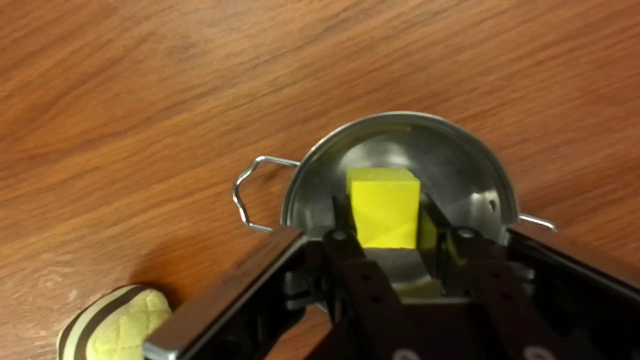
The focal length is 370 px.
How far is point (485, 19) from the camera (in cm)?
17.1
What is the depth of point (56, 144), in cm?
20.4
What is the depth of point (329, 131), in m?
0.19
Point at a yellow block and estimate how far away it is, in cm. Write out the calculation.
Position in the image: (383, 188)
Edges: (352, 208), (418, 208)
Apparent span = 418 - 352 = 66 px
Physical span ~ 2.8 cm
Depth = focal length * physical span / apparent span = 370 * 2.8 / 66 = 15.7 cm
